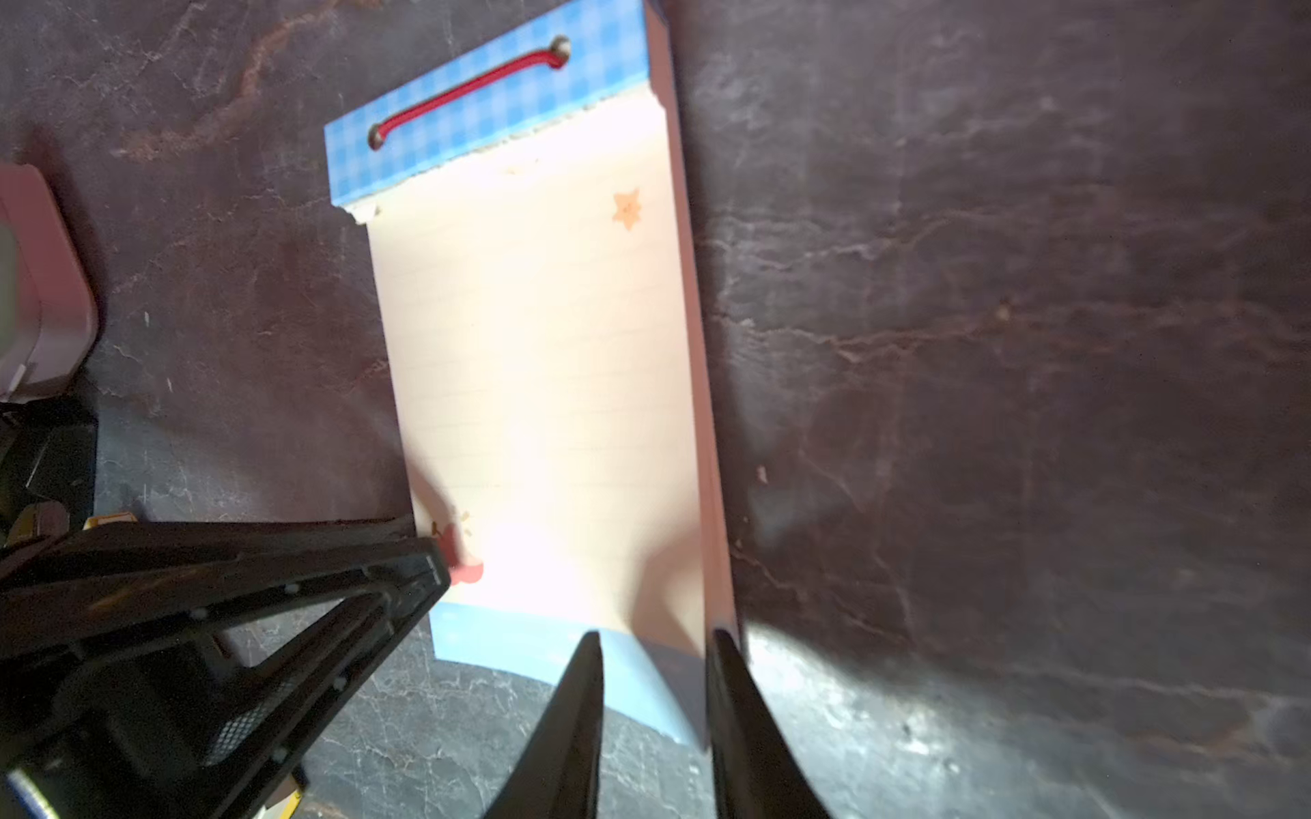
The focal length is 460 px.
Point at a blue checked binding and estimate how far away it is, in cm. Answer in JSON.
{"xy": [603, 26], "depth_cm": 9.0}
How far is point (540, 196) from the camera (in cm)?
10.7
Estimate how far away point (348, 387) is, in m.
0.154
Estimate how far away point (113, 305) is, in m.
0.207
